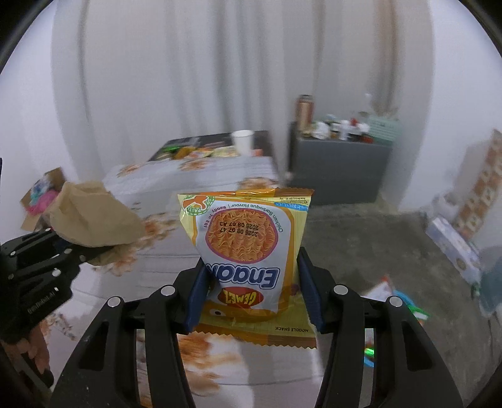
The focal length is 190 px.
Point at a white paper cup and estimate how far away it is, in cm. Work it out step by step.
Location: (243, 139)
Opposite edges: (232, 143), (253, 143)
Size in the image = 253 - 232 = 21 px
True size ≈ 7.3 cm
Distance = focal length × true size / size in the image = 190 × 7.3 / 21 = 66.0 cm
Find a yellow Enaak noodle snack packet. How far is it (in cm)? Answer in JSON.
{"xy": [246, 235], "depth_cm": 9.9}
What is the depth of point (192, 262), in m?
0.294
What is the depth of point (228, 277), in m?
0.097
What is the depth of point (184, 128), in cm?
96.2
